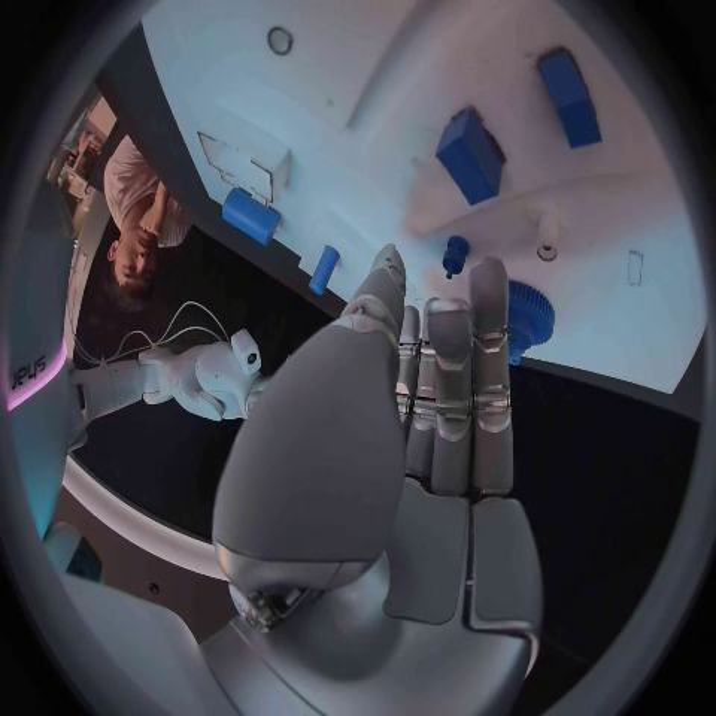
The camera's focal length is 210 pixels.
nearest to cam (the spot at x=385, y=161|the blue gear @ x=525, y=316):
spot at x=385, y=161
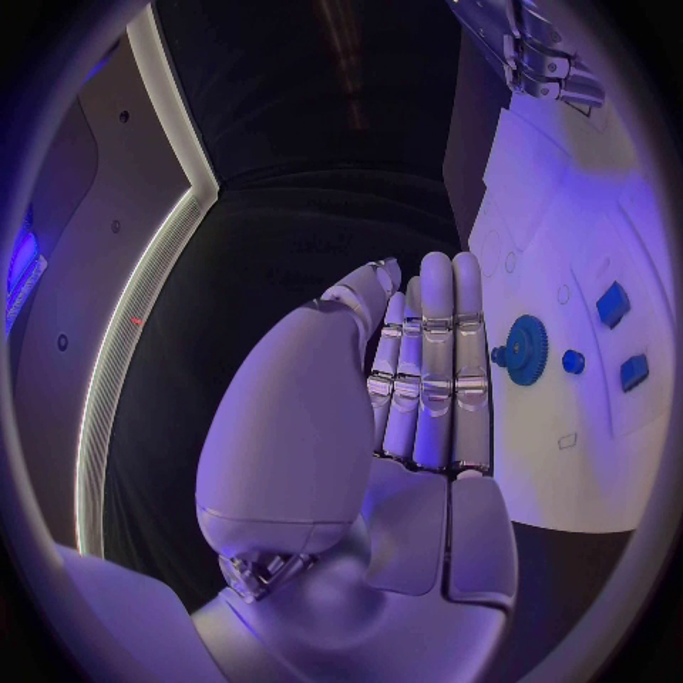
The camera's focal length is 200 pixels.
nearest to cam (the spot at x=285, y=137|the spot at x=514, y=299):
spot at x=514, y=299
